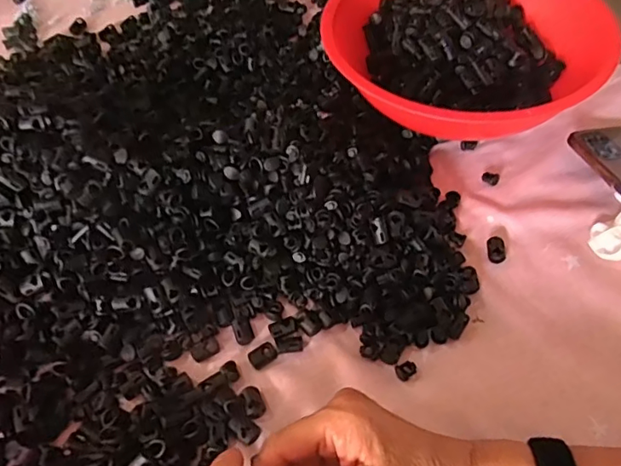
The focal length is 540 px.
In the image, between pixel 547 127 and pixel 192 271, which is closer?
pixel 192 271

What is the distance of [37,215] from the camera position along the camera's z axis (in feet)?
1.36

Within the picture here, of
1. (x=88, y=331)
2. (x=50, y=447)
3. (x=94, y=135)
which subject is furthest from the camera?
(x=94, y=135)

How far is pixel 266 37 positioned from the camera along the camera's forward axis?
581 millimetres

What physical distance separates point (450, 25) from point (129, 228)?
0.33 m

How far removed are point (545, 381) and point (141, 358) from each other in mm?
288

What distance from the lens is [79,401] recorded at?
385mm

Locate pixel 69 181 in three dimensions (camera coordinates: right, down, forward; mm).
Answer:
(-173, -37, 410)

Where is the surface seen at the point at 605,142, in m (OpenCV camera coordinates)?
(0.258, -0.079, 0.448)

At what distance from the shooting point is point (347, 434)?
284mm

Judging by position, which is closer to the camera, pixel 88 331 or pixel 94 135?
pixel 88 331

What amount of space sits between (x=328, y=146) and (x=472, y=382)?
0.694 ft

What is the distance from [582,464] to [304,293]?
21.8cm

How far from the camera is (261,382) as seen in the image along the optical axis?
1.260 feet

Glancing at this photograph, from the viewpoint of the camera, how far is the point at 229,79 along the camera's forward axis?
55.2cm

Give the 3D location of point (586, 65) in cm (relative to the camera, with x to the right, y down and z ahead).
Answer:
(24.9, -15.1, 46.5)

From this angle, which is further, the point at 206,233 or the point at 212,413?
the point at 206,233

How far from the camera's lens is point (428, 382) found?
0.37 metres

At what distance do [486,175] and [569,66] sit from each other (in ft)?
0.44

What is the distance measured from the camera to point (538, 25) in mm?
519

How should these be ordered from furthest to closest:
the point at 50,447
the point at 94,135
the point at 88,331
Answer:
the point at 94,135, the point at 88,331, the point at 50,447

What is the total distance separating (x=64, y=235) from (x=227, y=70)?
0.24m

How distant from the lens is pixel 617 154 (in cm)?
44.3
